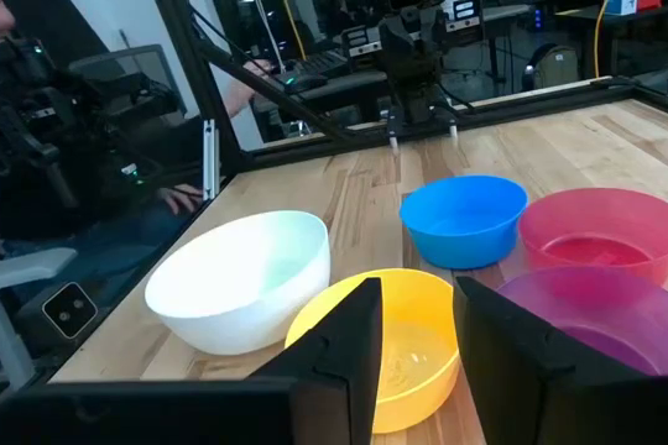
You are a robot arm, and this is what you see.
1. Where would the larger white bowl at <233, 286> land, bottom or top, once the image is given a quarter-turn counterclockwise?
bottom
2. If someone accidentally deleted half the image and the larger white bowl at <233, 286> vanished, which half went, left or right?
left
